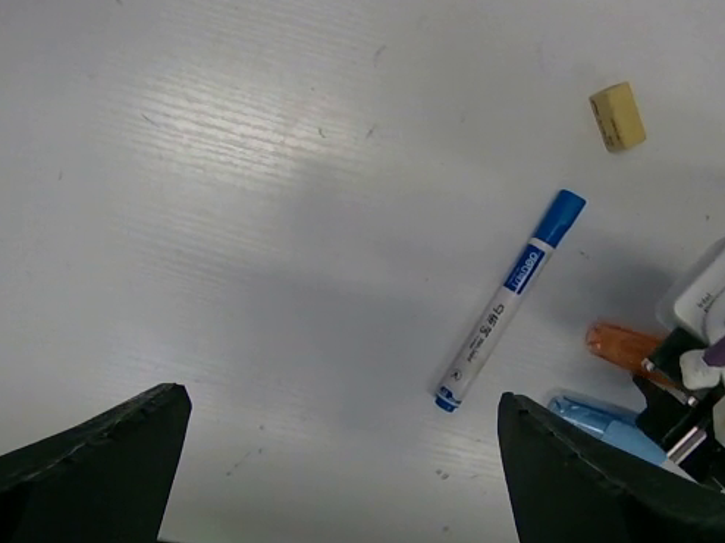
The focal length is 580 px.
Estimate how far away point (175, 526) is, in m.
0.362
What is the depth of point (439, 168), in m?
0.318
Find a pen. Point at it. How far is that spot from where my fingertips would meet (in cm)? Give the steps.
Where the fingertips would meet: at (339, 401), depth: about 14.9 cm
Pen: at (565, 207), depth: about 31.7 cm
Forward = object depth - fingertip depth = 31.7 - 14.9 = 16.8 cm
Right of the fingertips: about 11.8 cm
Down from the fingertips: about -8.8 cm
Distance = sqrt(forward^2 + right^2 + down^2) = sqrt(16.8^2 + 11.8^2 + (-8.8)^2) = 22.3 cm
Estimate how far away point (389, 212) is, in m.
0.322
